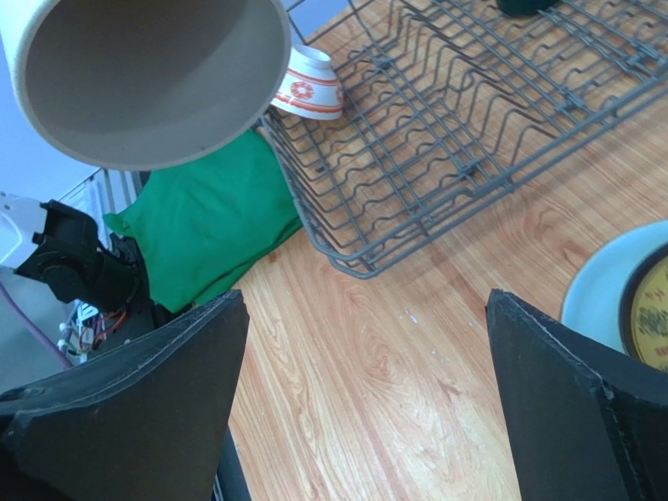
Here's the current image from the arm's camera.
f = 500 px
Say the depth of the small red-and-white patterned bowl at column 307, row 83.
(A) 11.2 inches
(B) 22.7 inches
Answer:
B
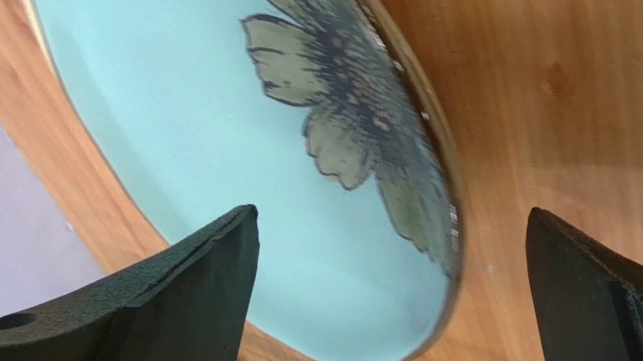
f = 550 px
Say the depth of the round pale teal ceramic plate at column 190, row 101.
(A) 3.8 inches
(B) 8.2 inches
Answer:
B
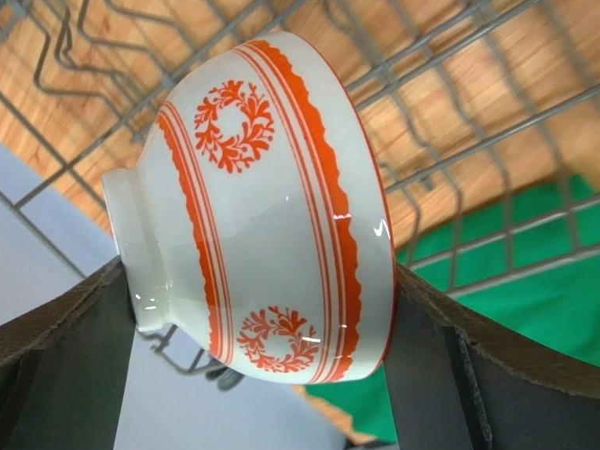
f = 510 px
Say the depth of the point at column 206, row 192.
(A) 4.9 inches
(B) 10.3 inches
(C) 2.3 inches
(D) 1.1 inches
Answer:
A
